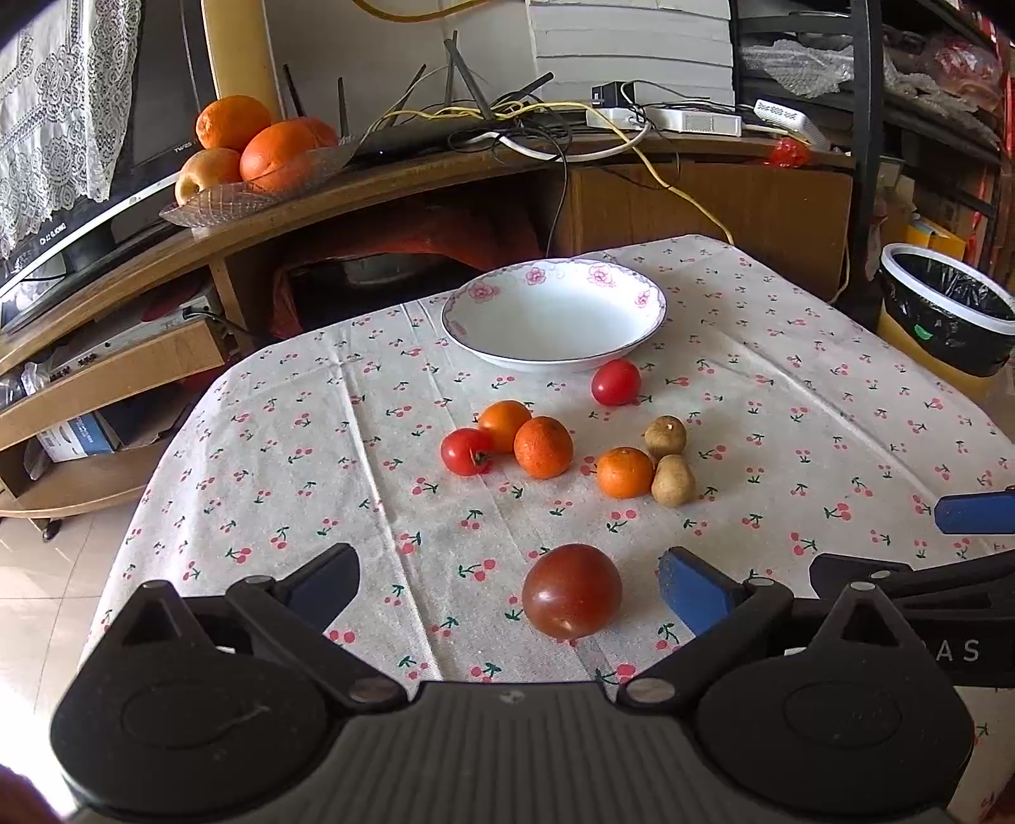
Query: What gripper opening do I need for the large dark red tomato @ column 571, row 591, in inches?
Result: about 1.6 inches
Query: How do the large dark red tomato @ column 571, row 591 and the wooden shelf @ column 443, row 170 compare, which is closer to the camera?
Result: the large dark red tomato
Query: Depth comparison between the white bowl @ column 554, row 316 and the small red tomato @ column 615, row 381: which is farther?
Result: the white bowl
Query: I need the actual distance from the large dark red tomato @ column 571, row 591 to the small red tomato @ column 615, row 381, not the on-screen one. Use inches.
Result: about 6.3 inches
